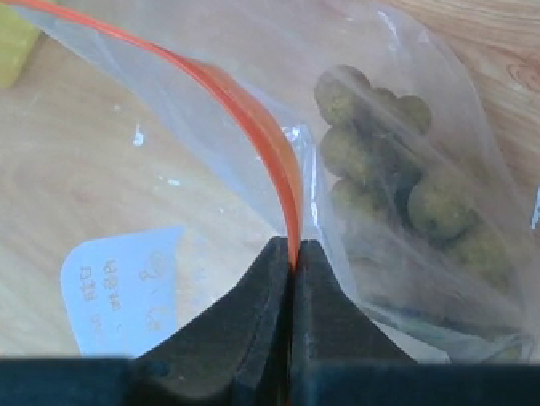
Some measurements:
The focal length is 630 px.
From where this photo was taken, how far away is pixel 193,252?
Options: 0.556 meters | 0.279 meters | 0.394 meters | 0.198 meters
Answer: 0.394 meters
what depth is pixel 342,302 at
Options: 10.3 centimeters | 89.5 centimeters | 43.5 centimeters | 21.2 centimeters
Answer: 10.3 centimeters
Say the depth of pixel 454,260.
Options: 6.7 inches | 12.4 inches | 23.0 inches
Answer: 12.4 inches
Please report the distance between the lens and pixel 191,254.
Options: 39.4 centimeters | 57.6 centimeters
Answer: 39.4 centimeters
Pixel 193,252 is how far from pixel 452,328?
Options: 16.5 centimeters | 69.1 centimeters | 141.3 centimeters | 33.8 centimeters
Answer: 16.5 centimeters
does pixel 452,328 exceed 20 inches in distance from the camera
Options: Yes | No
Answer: No
